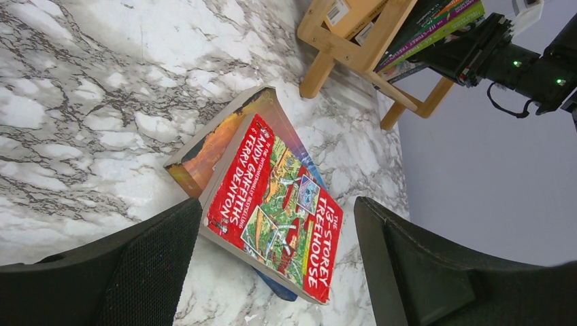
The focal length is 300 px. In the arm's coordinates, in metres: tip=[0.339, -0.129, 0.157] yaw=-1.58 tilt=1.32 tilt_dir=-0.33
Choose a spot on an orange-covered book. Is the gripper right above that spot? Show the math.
Orange-covered book: at (207, 147)
Spot straight below the gripper: (137, 222)
Error right in the image ≈ 0.040 m
Error up in the image ≈ 0.070 m
Image right, in the arm's axes = (cos(yaw), sin(yaw)) = (cos(-1.58), sin(-1.58)) = (-0.009, -1.000)
Image up, in the arm's axes = (-sin(yaw), cos(yaw)) = (1.000, -0.009)
Move = error right × image right + error up × image up = 0.040 × (-0.009, -1.000) + 0.070 × (1.000, -0.009) = (0.070, -0.041) m
Target = tip + move = (0.339, -0.129) + (0.070, -0.041) = (0.409, -0.170) m
Length of the move = √(0.070² + (-0.041)²) = 0.081 m
Lined up (within 0.02 m)? 0.081 ≥ 0.02, so no
